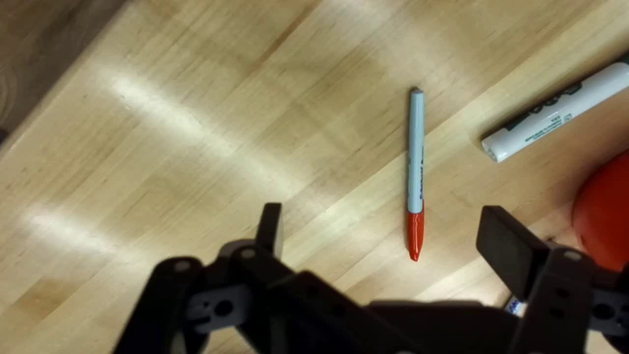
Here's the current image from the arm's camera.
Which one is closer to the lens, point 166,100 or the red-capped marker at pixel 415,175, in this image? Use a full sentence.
Between point 166,100 and the red-capped marker at pixel 415,175, the one closer to the camera is point 166,100.
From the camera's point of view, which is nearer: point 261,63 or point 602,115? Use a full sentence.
Between point 261,63 and point 602,115, the lens is nearest to point 261,63.
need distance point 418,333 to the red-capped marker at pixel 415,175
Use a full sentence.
The direct distance between point 418,333 and the red-capped marker at pixel 415,175 works out to 174 mm.
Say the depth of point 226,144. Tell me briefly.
Point 226,144 lies at roughly 231 mm from the camera.
